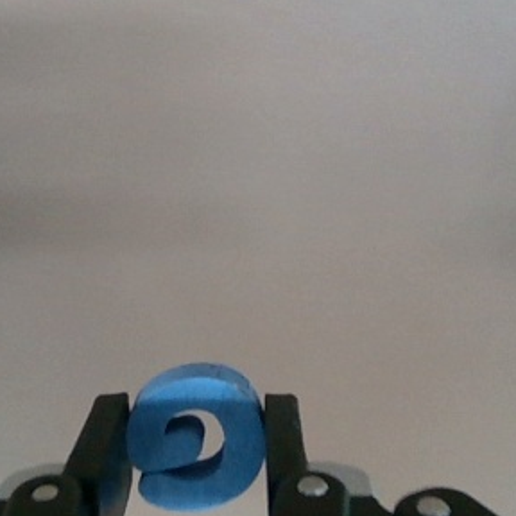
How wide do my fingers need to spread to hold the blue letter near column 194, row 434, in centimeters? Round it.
3 centimeters
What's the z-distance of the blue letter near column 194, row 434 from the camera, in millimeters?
147 millimeters
